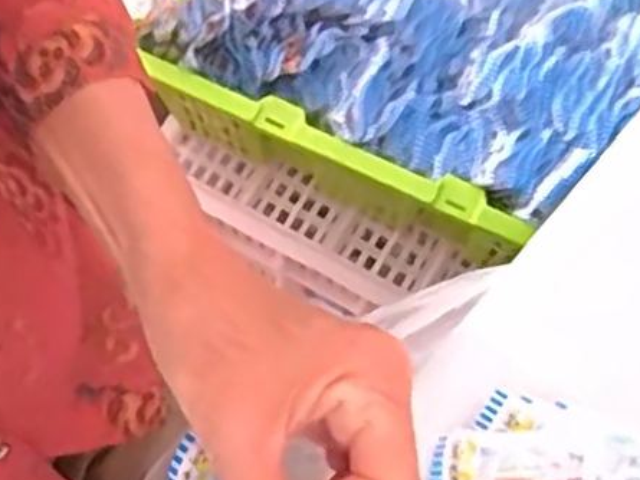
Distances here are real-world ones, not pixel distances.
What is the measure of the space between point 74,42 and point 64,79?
0.049 feet

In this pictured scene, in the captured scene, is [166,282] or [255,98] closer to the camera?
[166,282]

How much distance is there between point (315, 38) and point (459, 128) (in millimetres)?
135

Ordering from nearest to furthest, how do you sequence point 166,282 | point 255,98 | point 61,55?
point 166,282, point 61,55, point 255,98

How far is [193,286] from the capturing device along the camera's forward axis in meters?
0.27

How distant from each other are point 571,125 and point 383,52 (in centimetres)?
15.7

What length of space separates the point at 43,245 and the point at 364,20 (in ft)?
1.18

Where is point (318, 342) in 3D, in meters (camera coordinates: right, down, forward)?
(-0.001, 0.032, 0.272)

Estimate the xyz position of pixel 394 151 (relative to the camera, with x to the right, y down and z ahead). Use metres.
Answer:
(0.057, -0.068, 0.688)

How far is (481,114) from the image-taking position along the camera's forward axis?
70.2cm

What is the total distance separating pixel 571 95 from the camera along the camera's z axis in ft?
2.31

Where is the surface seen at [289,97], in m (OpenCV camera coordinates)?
(-0.026, -0.115, 0.708)

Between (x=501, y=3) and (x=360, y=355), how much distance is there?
21.42 inches

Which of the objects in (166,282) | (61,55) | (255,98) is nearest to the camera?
(166,282)

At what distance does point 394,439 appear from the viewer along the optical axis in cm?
26.1

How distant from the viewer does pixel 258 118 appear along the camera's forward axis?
0.68 m

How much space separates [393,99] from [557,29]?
0.15 metres

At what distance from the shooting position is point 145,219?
293 millimetres

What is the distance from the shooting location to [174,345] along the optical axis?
27.6 cm

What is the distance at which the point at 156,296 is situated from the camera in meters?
0.28

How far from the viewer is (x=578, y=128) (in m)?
0.69
